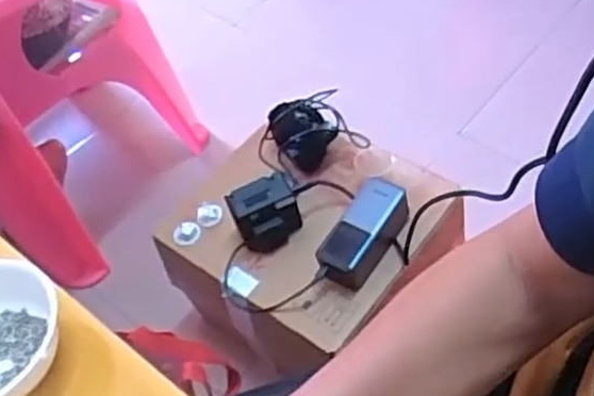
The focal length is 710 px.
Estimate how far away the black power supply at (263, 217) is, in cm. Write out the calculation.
Opposite edges: (252, 180), (282, 247)
Actual size ≈ 9.0 cm
Size in the image = √((282 - 252)² + (247 - 180)²) = 73 px
Distance = focal length × actual size / size in the image = 710 × 9.0 / 73 = 87.5 cm
